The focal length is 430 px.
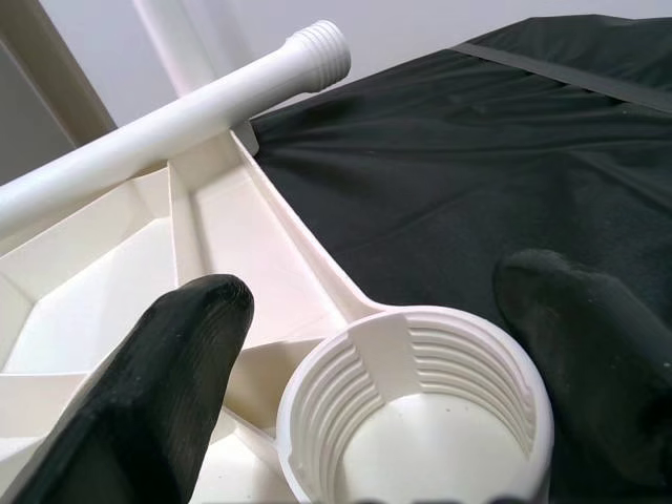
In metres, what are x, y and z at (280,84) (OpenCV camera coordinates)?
(-0.042, -0.123, 0.318)

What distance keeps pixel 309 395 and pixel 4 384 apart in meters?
0.133

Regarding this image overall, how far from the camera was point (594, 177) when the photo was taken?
0.198 m

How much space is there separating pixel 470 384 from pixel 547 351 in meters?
0.029

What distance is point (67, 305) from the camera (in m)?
0.260

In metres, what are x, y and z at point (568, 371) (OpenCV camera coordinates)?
(0.039, 0.021, 0.071)

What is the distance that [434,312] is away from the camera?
0.323 ft

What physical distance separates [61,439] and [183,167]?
280 millimetres

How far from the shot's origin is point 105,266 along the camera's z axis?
284 mm

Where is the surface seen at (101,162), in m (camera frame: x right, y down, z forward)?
(-0.156, -0.057, 0.280)

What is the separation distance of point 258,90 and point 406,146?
11.7 centimetres

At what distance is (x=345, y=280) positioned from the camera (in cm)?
13.9

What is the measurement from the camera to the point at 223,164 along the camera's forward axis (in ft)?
1.078

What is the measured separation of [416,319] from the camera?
10.0 cm

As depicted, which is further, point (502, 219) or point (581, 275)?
point (502, 219)

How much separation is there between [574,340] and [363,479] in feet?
0.210

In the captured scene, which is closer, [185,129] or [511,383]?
[511,383]

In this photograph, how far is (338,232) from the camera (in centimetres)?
23.4

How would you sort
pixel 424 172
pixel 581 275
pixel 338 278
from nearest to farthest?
pixel 581 275, pixel 338 278, pixel 424 172

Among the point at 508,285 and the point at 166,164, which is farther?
the point at 166,164

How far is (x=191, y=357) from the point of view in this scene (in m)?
0.067

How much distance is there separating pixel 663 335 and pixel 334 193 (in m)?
0.227

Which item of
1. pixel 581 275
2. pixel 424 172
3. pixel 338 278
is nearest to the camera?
pixel 581 275
